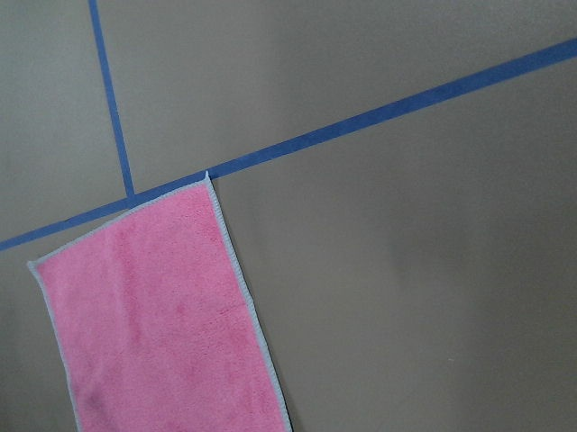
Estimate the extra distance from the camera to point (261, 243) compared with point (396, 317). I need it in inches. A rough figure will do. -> About 2 inches.
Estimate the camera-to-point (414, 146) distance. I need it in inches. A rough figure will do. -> About 11 inches.
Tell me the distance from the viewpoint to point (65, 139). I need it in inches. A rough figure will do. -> About 17 inches.
